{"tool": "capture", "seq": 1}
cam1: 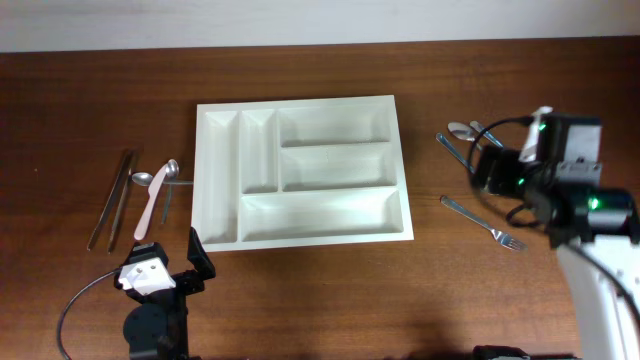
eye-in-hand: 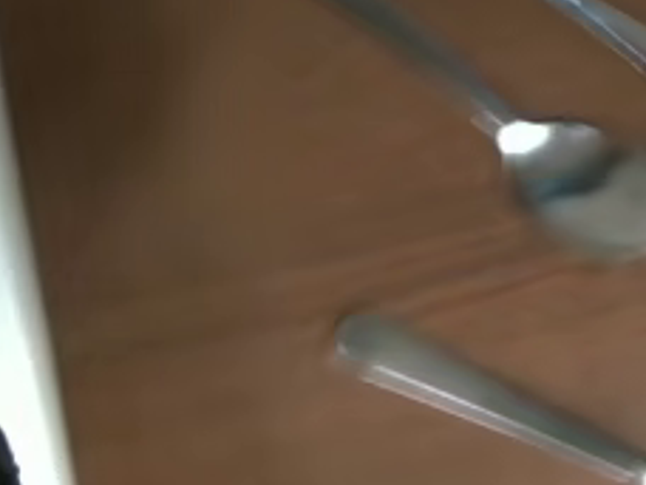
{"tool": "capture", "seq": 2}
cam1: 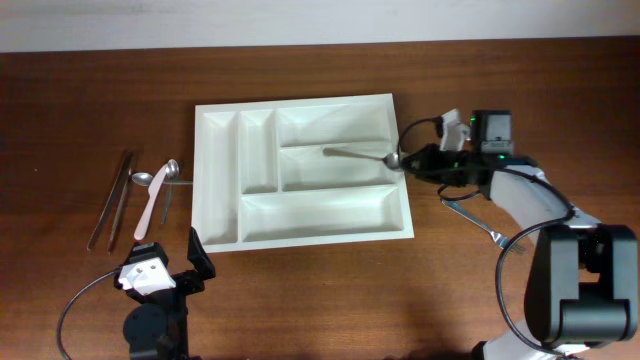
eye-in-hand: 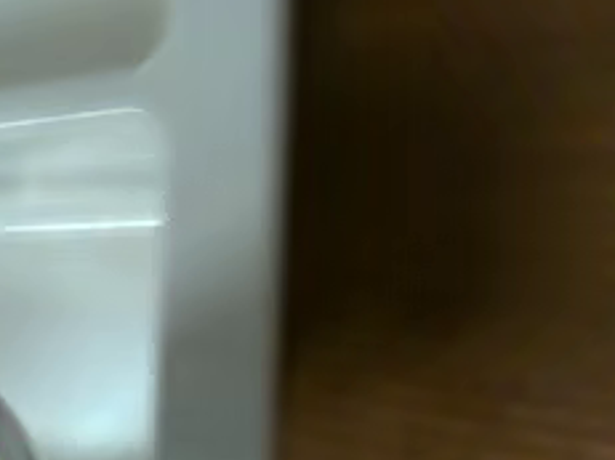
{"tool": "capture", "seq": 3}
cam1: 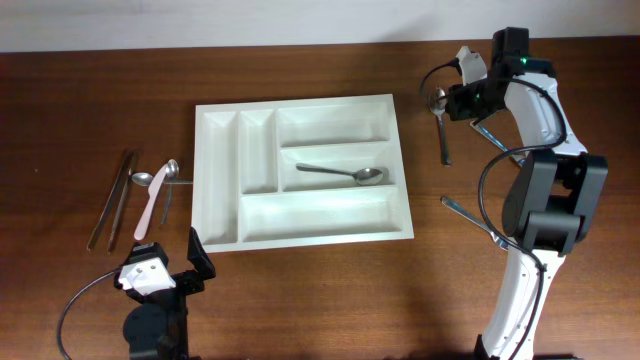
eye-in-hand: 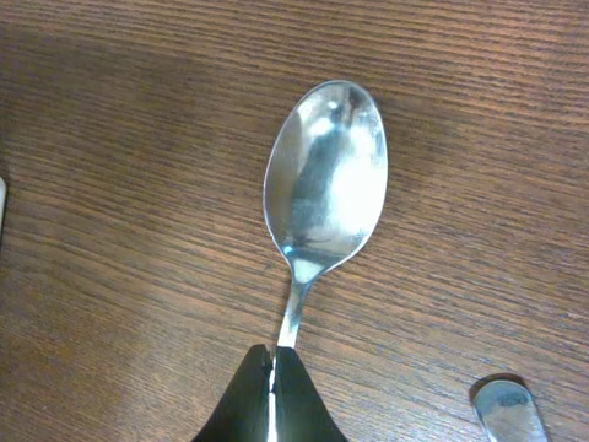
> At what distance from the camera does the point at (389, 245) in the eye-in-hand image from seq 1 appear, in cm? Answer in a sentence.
The camera sees the point at (389, 245) in the eye-in-hand image from seq 1 at a depth of 33.5 centimetres.
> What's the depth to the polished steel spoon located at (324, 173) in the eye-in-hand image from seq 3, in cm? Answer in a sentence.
From the lens, the polished steel spoon located at (324, 173) in the eye-in-hand image from seq 3 is about 13.8 centimetres away.
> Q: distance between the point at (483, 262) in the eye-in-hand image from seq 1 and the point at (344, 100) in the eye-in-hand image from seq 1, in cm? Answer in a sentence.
The point at (483, 262) in the eye-in-hand image from seq 1 and the point at (344, 100) in the eye-in-hand image from seq 1 are 7.9 centimetres apart.
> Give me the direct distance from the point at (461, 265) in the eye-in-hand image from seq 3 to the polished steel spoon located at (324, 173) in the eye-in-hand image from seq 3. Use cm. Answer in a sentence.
The direct distance between the point at (461, 265) in the eye-in-hand image from seq 3 and the polished steel spoon located at (324, 173) in the eye-in-hand image from seq 3 works out to 5.7 centimetres.
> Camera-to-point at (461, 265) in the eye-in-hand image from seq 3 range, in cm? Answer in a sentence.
The distance from the camera to the point at (461, 265) in the eye-in-hand image from seq 3 is 14.0 centimetres.
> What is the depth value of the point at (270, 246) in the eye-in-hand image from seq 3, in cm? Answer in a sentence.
In camera coordinates, the point at (270, 246) in the eye-in-hand image from seq 3 has a depth of 15.1 centimetres.
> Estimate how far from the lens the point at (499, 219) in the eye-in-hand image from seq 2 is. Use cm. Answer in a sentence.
The camera's distance to the point at (499, 219) in the eye-in-hand image from seq 2 comes out to 15.4 centimetres.
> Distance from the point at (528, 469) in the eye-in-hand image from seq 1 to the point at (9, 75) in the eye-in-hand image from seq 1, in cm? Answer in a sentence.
The real-world distance between the point at (9, 75) in the eye-in-hand image from seq 1 and the point at (528, 469) in the eye-in-hand image from seq 1 is approximately 24.4 centimetres.
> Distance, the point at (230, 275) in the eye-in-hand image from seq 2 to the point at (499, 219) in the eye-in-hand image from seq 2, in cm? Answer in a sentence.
Between the point at (230, 275) in the eye-in-hand image from seq 2 and the point at (499, 219) in the eye-in-hand image from seq 2, the distance is 5.4 centimetres.
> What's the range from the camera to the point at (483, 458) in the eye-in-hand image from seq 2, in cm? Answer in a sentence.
Seen from the camera, the point at (483, 458) in the eye-in-hand image from seq 2 lies at a depth of 15.1 centimetres.
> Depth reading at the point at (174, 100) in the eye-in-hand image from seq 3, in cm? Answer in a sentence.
The point at (174, 100) in the eye-in-hand image from seq 3 has a depth from the camera of 15.6 centimetres.
